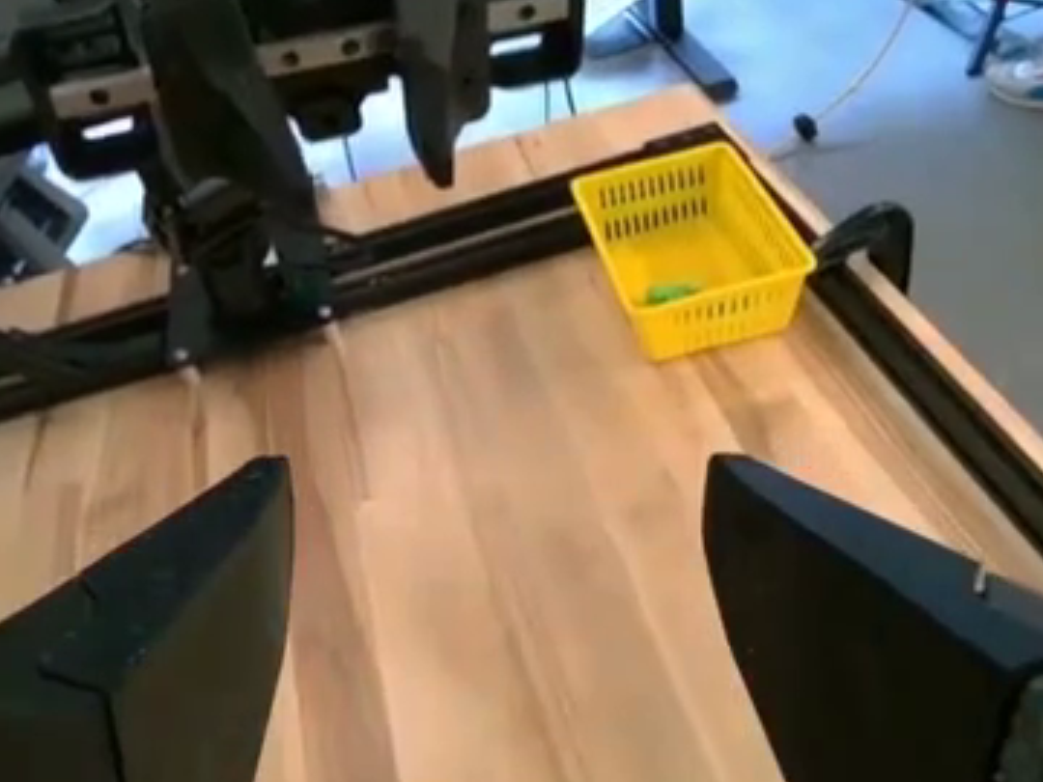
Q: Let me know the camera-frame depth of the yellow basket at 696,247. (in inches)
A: 26.0 in
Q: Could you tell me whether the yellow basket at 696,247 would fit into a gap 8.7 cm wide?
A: No
